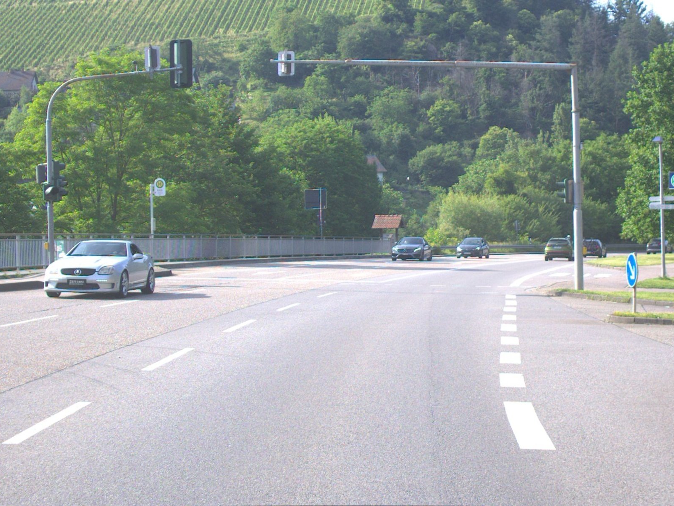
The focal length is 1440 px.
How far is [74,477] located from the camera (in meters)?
8.96

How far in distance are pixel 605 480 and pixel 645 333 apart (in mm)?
15428

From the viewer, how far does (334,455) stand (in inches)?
397

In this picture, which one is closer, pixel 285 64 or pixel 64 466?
pixel 64 466

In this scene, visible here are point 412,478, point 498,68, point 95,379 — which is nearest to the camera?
point 412,478

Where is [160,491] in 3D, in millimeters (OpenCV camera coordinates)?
(-1042, 1398, 8550)

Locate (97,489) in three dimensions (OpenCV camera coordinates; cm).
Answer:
(-143, 140, 863)

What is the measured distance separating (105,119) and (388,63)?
30700 millimetres

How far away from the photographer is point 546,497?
8556 mm

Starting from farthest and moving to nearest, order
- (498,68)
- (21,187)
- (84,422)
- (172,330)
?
(21,187) → (498,68) → (172,330) → (84,422)

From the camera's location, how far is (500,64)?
38.0m

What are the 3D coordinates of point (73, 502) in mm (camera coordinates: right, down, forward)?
(-1490, 1398, 8158)

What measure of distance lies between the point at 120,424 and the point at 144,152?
54.8 m

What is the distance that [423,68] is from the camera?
38.0 meters

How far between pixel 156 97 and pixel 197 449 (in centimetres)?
5731

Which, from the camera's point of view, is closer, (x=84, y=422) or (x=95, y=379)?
(x=84, y=422)

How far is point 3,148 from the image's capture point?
5798 centimetres

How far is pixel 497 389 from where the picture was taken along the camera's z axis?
14.8 m

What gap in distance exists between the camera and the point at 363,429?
11493 millimetres

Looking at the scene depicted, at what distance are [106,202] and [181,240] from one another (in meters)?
4.80

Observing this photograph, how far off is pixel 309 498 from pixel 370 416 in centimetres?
400

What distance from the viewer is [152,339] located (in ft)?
65.6

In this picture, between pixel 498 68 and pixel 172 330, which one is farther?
pixel 498 68
